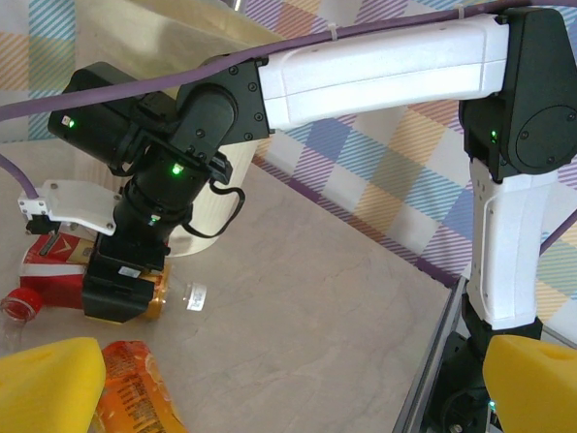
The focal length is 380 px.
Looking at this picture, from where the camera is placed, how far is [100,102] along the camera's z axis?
258 mm

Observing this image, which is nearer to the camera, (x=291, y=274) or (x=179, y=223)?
(x=179, y=223)

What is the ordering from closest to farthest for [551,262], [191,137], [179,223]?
[191,137], [179,223], [551,262]

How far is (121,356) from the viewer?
12.30 inches

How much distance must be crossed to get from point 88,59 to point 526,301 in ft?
1.715

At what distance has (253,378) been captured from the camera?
0.414 meters

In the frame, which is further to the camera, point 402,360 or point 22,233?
point 402,360

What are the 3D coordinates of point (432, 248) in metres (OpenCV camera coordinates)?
(0.305, 0.068, 0.808)

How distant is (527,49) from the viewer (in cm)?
26.5

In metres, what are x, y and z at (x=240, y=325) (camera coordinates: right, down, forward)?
(-0.060, 0.135, 0.469)

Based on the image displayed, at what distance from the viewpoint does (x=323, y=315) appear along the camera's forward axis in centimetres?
53.9

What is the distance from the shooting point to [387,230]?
848mm

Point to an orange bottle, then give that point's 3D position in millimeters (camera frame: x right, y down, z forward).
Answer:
(136, 407), at (-115, 145, 288)

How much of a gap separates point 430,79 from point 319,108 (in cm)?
8.4

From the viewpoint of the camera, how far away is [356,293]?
2.009 feet

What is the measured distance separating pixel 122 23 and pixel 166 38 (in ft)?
0.134

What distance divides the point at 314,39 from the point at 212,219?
309mm

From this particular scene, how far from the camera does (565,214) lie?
2.197 ft
